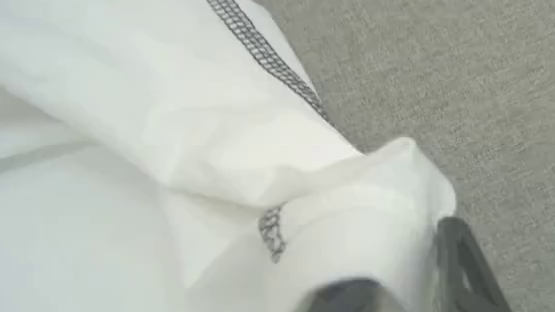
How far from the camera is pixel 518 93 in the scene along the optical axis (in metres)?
0.166

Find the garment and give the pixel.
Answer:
[54,124]

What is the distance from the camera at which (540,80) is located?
6.52 inches

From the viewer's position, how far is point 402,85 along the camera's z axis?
6.90 inches

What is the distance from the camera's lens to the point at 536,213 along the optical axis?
14.8cm

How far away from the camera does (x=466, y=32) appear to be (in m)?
0.181

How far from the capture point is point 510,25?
178 millimetres
